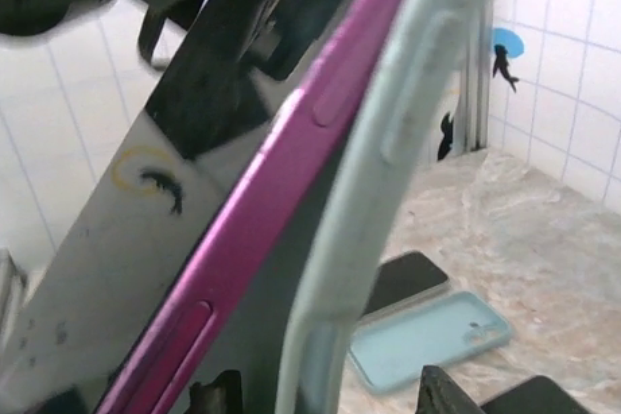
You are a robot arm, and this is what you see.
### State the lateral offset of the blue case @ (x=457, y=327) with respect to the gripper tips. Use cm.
12.5 centimeters to the right, roughly.

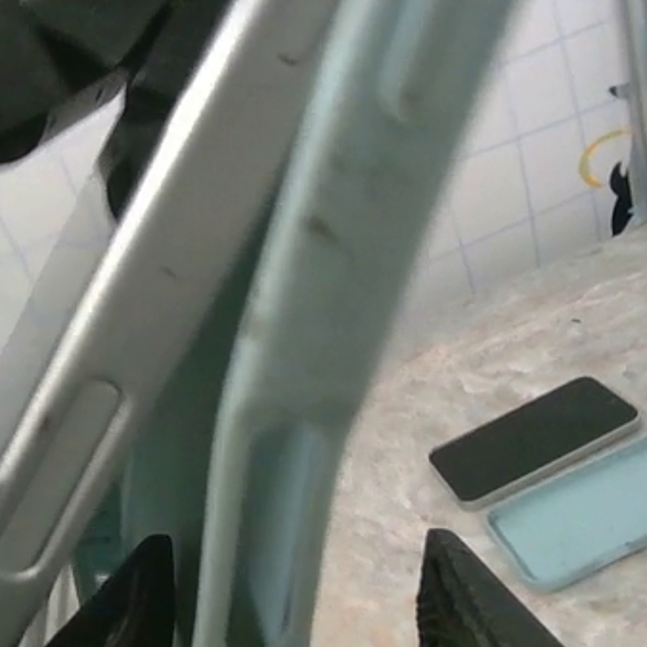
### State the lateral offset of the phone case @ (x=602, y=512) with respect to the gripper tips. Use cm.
20.0 centimeters to the right, roughly.

